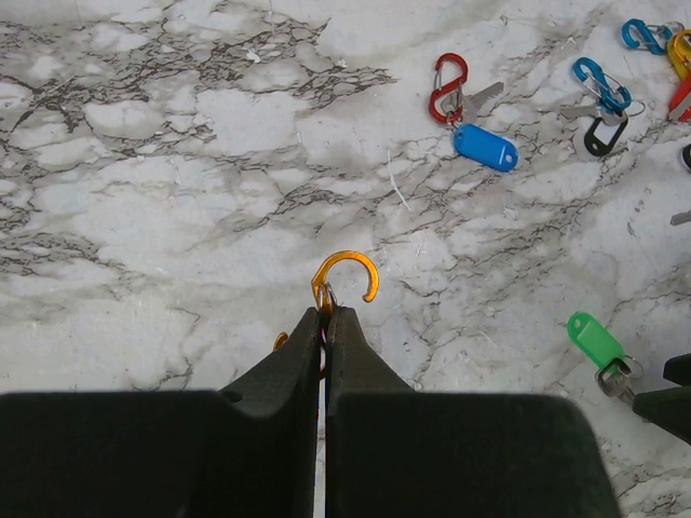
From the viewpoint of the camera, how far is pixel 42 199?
0.717 feet

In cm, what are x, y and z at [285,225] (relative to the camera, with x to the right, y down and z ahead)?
(-3.7, -2.3, 24.7)

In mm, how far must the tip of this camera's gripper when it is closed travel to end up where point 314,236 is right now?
107

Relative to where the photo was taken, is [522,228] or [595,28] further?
[595,28]

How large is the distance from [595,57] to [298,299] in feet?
0.958

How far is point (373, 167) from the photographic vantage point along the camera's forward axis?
0.264 meters

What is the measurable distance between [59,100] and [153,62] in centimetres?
5.4

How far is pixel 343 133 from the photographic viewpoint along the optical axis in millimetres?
263

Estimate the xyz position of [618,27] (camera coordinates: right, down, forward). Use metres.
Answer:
(0.212, -0.187, 0.330)

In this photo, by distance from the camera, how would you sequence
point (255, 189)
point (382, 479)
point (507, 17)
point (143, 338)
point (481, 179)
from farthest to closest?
point (507, 17) → point (481, 179) → point (255, 189) → point (143, 338) → point (382, 479)

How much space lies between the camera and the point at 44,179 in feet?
0.721

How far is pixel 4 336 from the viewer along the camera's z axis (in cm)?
20.6

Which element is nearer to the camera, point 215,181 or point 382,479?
point 382,479

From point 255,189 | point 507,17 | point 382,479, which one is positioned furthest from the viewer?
point 507,17

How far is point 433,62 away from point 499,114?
0.191 ft

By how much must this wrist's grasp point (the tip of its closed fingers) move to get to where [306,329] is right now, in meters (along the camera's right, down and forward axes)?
(-0.005, -0.001, -0.032)

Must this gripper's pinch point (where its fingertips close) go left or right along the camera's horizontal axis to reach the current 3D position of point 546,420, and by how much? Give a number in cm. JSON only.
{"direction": "right", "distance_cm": 2.2}

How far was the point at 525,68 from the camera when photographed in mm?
303

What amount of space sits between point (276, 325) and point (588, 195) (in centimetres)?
23.6

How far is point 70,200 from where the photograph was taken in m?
0.221

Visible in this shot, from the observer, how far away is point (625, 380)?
28.3cm

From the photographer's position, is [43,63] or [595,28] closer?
[43,63]

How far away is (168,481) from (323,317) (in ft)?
0.337

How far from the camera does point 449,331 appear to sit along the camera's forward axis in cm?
26.1

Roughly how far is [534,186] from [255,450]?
29.1cm

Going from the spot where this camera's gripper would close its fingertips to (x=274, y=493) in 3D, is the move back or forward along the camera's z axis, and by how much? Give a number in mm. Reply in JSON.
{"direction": "back", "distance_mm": 93}

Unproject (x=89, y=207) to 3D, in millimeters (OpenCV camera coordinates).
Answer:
(-138, -30, 223)
